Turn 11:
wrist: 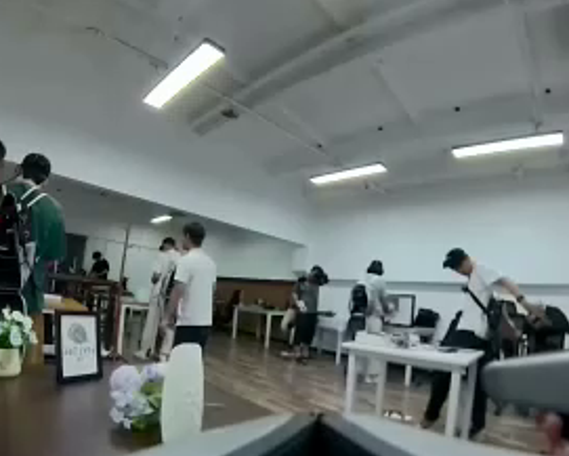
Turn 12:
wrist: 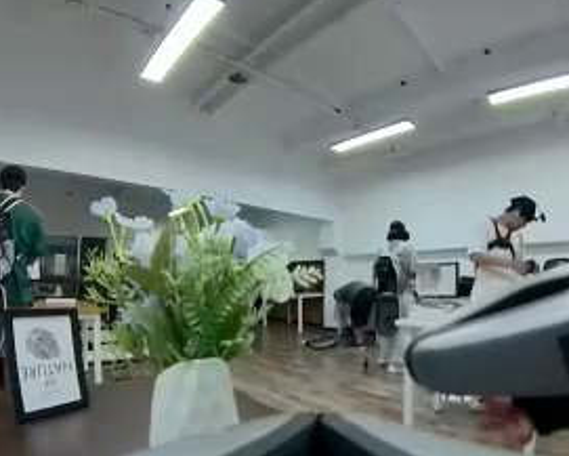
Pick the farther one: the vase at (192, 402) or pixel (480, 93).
Pixel (480, 93)
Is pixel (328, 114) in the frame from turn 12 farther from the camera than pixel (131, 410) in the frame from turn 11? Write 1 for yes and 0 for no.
1
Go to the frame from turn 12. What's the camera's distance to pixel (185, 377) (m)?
0.19 m
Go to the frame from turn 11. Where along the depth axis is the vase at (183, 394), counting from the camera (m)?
0.50 m
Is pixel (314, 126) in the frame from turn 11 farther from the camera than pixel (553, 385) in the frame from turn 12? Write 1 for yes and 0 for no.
1
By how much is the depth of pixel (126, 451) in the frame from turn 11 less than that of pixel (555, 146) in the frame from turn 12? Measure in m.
2.86 m
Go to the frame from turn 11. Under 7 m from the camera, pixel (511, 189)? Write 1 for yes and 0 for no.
1
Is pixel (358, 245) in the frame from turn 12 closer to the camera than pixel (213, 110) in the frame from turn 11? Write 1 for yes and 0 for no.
0
